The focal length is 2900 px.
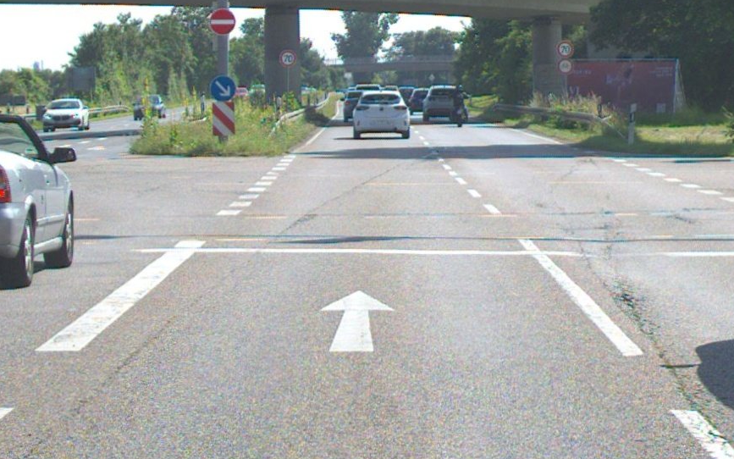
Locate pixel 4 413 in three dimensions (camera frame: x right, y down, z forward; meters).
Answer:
(-1.67, 0.84, 13.44)

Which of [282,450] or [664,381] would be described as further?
[664,381]

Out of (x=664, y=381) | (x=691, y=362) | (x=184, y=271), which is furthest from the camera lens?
(x=184, y=271)

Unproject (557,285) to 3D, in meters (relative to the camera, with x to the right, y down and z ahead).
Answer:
(1.46, 0.43, 22.27)

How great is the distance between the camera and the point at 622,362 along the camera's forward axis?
16004mm

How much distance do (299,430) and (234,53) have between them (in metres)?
52.6

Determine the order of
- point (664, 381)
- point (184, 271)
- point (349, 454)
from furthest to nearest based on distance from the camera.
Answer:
point (184, 271) > point (664, 381) > point (349, 454)

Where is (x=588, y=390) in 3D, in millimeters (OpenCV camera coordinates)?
(1109, 801, 14517)

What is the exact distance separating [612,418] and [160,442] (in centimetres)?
218

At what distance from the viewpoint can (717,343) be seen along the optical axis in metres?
17.4

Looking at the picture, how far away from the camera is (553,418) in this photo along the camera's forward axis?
43.7ft

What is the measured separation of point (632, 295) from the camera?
841 inches

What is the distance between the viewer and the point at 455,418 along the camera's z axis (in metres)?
13.3

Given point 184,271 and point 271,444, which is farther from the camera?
point 184,271

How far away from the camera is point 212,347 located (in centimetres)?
1689

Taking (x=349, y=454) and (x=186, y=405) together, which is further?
(x=186, y=405)

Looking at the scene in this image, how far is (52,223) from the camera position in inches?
877

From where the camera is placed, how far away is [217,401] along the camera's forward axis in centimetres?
1401

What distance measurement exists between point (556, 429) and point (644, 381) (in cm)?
206

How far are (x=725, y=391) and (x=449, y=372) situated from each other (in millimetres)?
1613

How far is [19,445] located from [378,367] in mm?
3781

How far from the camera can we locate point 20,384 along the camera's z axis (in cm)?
1481

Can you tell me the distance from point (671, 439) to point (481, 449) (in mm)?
952
